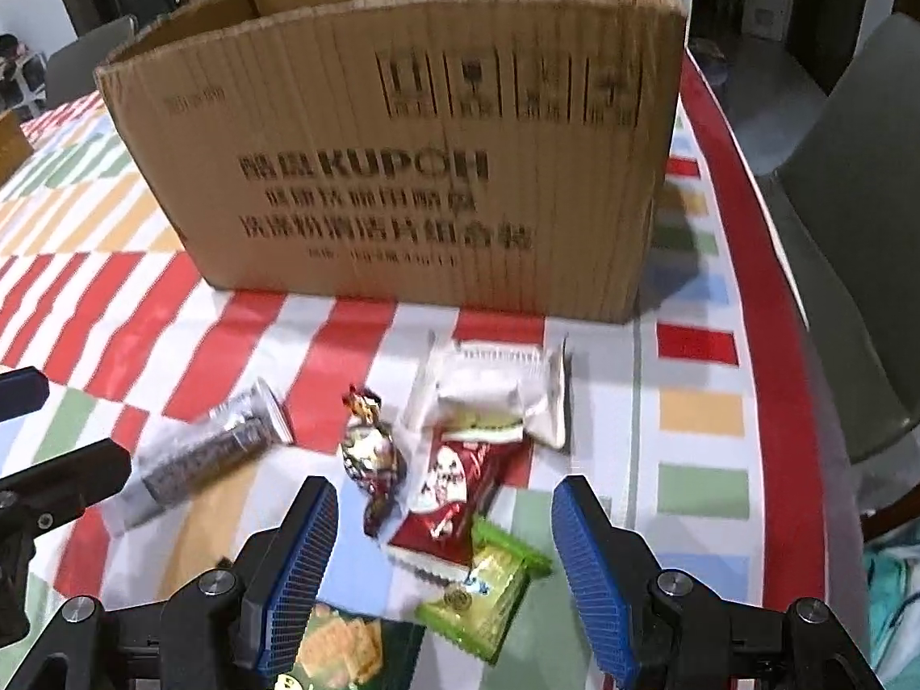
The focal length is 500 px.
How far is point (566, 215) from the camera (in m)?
0.174
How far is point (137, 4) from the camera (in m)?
1.278
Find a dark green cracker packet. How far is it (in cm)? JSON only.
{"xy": [349, 676], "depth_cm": 14.3}
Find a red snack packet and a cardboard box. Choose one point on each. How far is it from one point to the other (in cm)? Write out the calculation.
Red snack packet: at (430, 541), depth ~ 16.3 cm
Cardboard box: at (448, 119), depth ~ 15.0 cm
Offset in the image plane ~ 14.1 cm
Depth offset = 16.3 - 15.0 = 1.3 cm
Distance = sqrt(offset in the image plane**2 + depth offset**2) = sqrt(14.1**2 + 1.3**2) = 14.2 cm
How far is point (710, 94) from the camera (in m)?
0.358
